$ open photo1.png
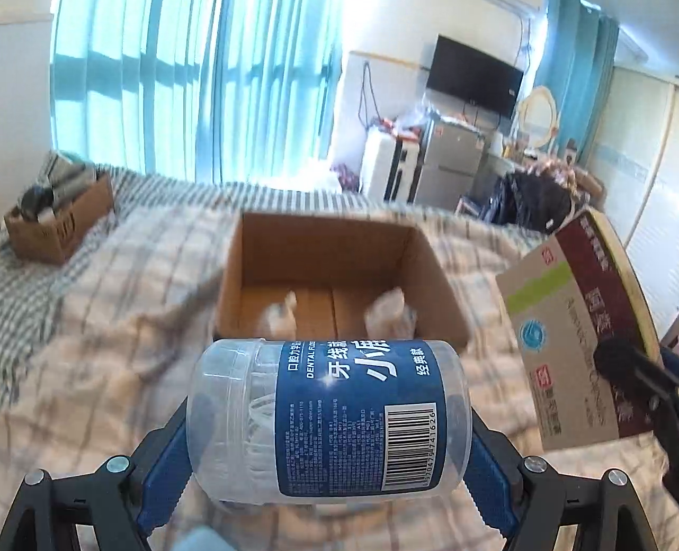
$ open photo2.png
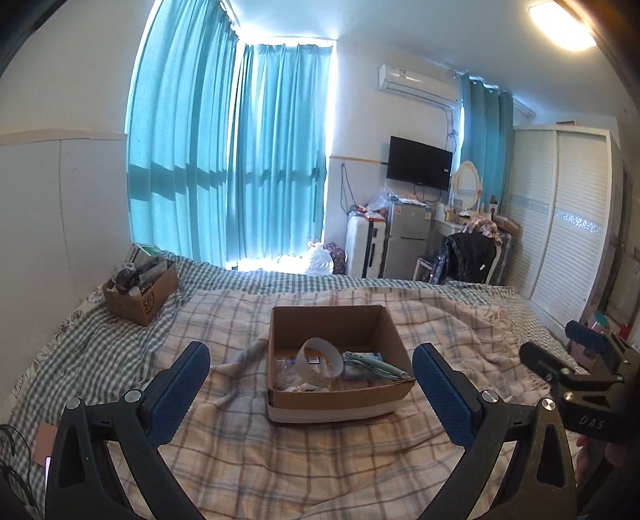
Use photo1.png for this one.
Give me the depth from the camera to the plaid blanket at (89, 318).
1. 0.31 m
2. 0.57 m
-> 1. 0.31 m
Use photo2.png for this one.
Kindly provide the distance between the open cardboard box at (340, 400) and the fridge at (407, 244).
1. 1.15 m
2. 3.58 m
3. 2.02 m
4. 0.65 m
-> 3. 2.02 m
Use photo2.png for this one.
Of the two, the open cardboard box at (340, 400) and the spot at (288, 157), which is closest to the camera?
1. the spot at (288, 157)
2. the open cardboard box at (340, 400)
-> 2. the open cardboard box at (340, 400)
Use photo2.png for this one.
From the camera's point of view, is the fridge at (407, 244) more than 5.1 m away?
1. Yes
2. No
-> 2. No
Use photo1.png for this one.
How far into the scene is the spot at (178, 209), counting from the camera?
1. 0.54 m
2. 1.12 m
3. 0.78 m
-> 1. 0.54 m
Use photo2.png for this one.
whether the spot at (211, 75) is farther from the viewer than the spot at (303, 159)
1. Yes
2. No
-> 2. No
